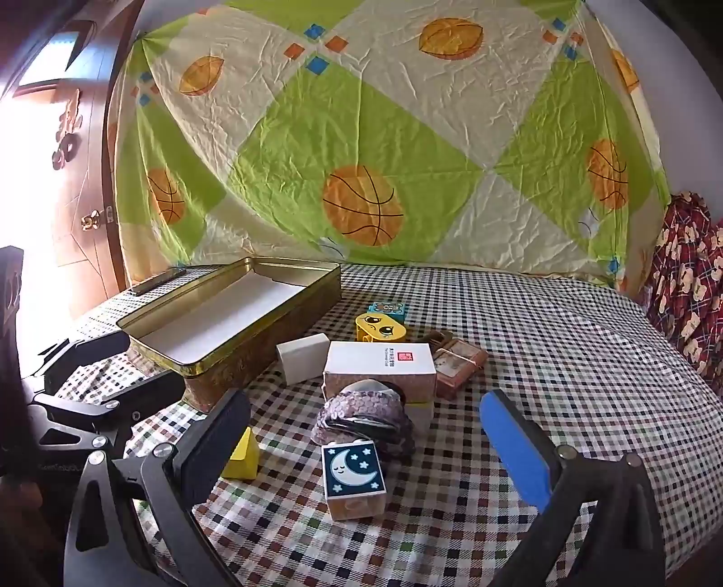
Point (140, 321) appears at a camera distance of 0.279 m.
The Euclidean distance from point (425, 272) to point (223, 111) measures 0.565 m.
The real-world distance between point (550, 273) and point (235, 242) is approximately 0.704 m.
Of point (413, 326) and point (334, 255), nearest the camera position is point (413, 326).
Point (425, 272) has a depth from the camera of 0.528 m.
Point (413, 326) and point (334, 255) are 0.295 m apart.
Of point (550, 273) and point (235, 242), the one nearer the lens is point (550, 273).
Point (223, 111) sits 0.428 m from the camera.
